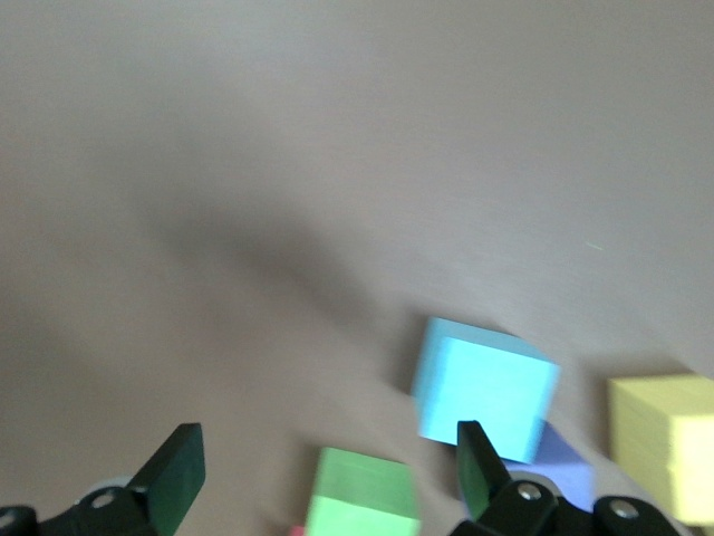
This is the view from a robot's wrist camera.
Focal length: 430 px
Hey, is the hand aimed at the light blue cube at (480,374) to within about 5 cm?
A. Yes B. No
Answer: B. No
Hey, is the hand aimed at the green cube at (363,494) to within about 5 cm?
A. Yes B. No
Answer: B. No
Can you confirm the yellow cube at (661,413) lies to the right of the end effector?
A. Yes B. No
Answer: A. Yes
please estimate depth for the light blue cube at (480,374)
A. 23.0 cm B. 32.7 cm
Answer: A. 23.0 cm
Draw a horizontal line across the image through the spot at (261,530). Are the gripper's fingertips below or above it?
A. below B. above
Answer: B. above
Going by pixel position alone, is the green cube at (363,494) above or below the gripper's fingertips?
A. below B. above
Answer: A. below
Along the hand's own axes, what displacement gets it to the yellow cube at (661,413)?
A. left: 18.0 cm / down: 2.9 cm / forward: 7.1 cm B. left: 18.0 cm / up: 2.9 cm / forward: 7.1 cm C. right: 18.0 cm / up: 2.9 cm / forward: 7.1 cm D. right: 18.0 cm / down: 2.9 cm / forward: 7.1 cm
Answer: D. right: 18.0 cm / down: 2.9 cm / forward: 7.1 cm
